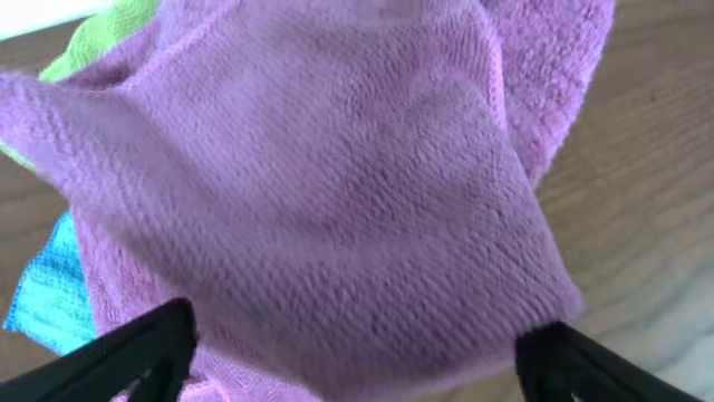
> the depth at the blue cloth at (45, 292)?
7.0 inches
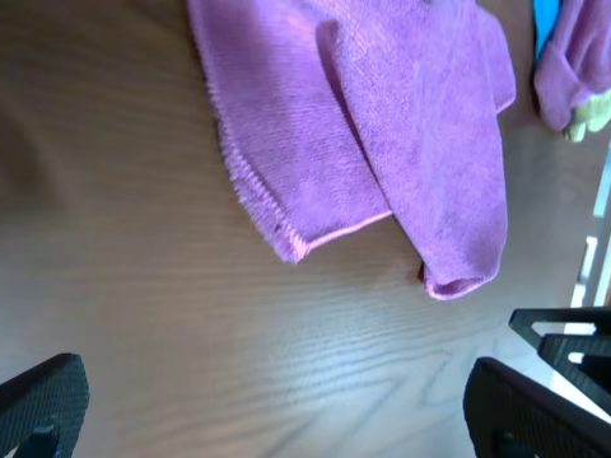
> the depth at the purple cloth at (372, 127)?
8.6 inches
